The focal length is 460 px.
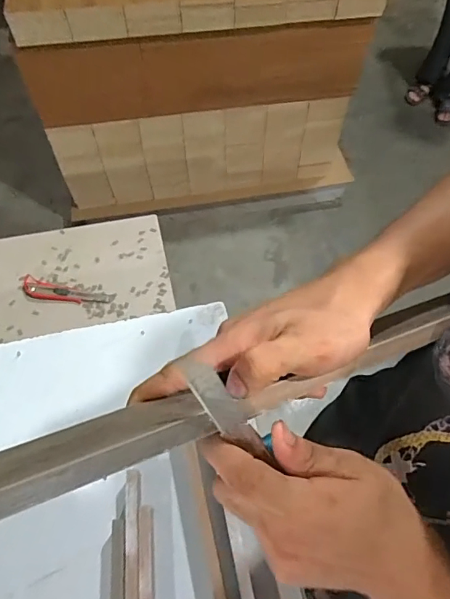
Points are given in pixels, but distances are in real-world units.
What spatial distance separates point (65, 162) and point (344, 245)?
1.154m

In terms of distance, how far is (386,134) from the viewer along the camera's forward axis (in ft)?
7.421

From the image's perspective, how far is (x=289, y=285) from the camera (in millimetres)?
1823

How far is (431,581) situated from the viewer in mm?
285

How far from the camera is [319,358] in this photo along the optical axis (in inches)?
10.46

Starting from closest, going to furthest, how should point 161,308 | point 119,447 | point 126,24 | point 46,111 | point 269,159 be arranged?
point 119,447, point 161,308, point 126,24, point 46,111, point 269,159

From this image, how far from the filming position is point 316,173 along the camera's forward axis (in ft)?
6.208

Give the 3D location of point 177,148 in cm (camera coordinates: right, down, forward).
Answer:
(-16.3, -52.6, 158.5)

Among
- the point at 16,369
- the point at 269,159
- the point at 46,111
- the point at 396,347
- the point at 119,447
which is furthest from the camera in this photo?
the point at 269,159

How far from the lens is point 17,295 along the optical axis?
0.979m

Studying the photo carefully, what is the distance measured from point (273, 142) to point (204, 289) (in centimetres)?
60.8

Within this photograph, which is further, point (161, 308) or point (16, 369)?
point (161, 308)

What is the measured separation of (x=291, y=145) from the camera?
5.743 ft

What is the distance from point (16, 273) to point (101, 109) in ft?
2.216

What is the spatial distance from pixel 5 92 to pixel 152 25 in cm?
131.3

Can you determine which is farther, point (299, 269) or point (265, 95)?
point (299, 269)

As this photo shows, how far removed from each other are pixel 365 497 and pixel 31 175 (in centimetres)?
221.3

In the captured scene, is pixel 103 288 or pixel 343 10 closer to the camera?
pixel 103 288

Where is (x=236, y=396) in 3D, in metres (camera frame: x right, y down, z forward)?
(0.007, 0.057, 0.275)

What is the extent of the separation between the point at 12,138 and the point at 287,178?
1.309 metres

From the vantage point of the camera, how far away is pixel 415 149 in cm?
232.9

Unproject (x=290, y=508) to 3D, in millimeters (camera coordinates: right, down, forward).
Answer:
(37, 119, 266)

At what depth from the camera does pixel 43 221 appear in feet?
6.361
